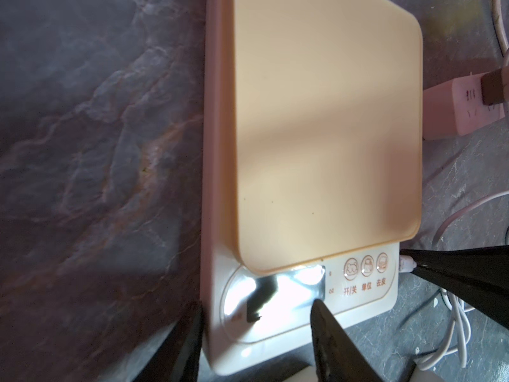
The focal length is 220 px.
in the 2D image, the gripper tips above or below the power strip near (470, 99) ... below
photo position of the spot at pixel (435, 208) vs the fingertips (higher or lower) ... higher
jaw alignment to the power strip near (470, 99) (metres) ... 0.18 right, then 0.07 up
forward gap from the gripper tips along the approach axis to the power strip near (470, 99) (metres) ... 0.13
